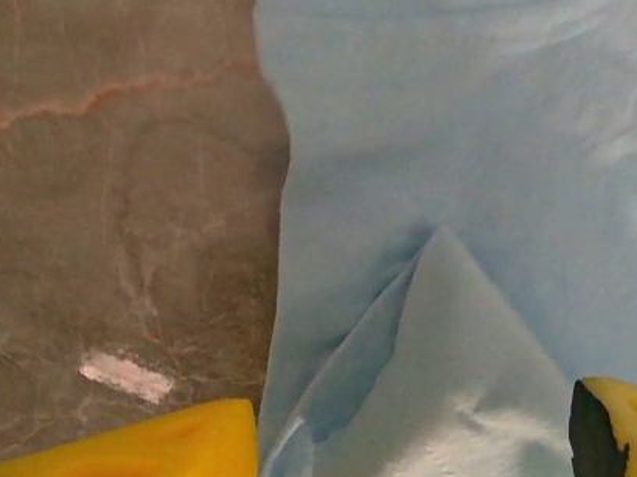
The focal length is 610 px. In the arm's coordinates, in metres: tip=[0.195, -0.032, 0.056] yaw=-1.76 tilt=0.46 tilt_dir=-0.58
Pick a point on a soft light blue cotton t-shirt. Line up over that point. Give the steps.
Soft light blue cotton t-shirt: at (583, 53)
Going straight down, the gripper lands at: (378, 338)
Offset right in the picture ≈ 0.052 m
Offset up in the picture ≈ 0.064 m
Picture right, in the arm's axes = (cos(yaw), sin(yaw)) = (cos(-1.76), sin(-1.76)) = (-0.188, -0.982)
Picture up, in the arm's axes = (-sin(yaw), cos(yaw)) = (0.982, -0.188)
Move = offset right * picture right + offset up * picture up = 0.052 * (-0.188, -0.982) + 0.064 * (0.982, -0.188) = (0.053, -0.063) m
Target = tip + move = (0.195, -0.032) + (0.053, -0.063) = (0.248, -0.095) m
Distance to move = sqrt(0.053^2 + (-0.063)^2) = 0.082 m
Lined up to begin with (within 0.02 m)? 0.082 >= 0.02, so no
